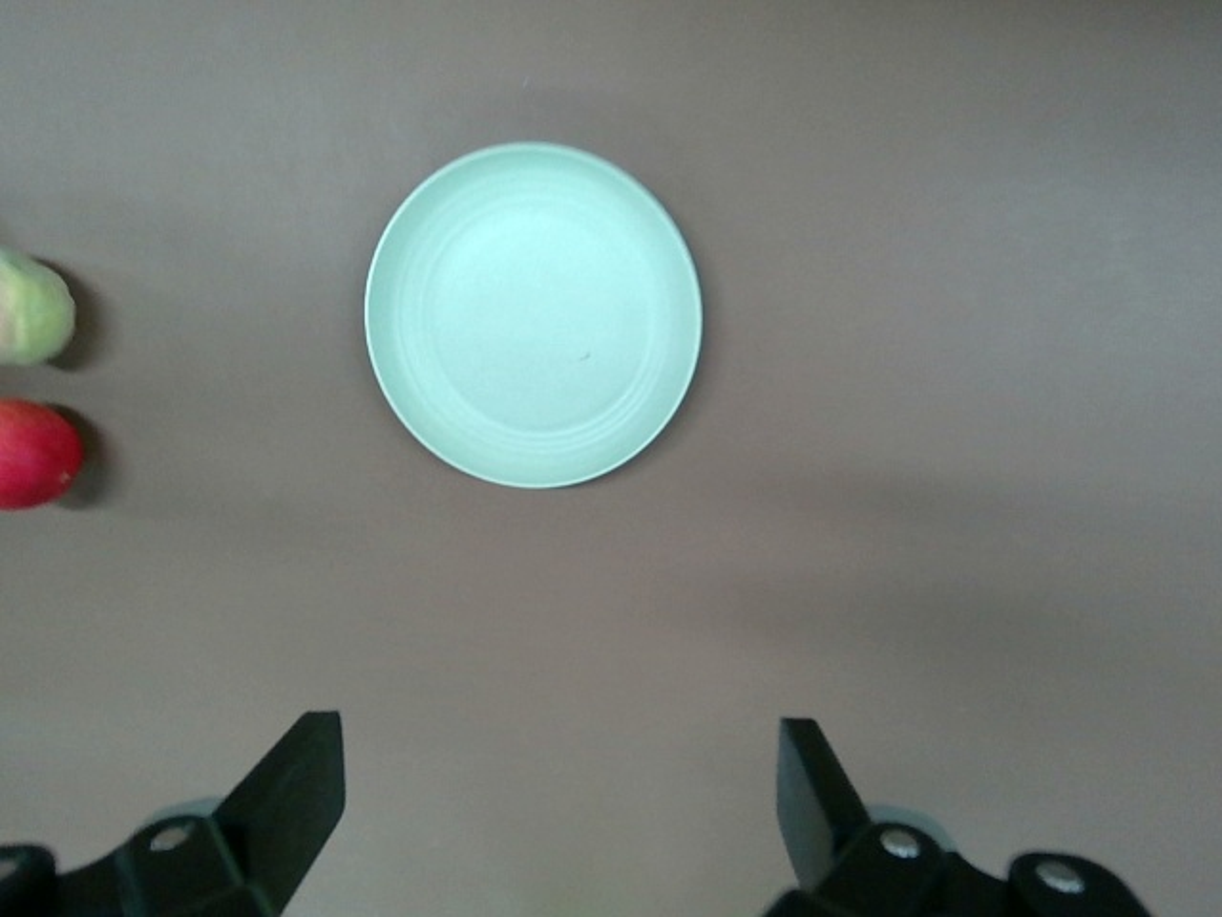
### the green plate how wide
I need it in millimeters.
227

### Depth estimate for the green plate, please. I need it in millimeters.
512

